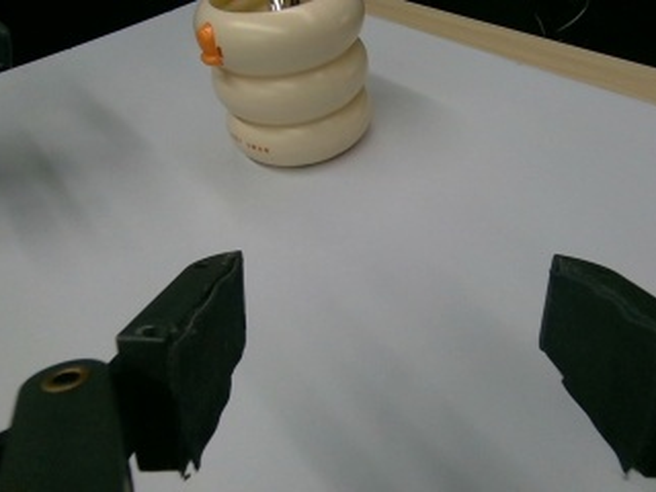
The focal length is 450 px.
1. Which lies at a shorter distance from the camera: the spot at (130, 85) or the spot at (339, 199)?
the spot at (339, 199)
2. From this vantage point, how far off is the holder at (290, 78)?
258 mm
3. I'd like the distance from the camera to the spot at (275, 68).
250 mm
4. Can you tell if the spot at (189, 68) is closer to the camera than the spot at (294, 113)? Yes or no?
no
5. Range to the spot at (72, 322)?
247 mm
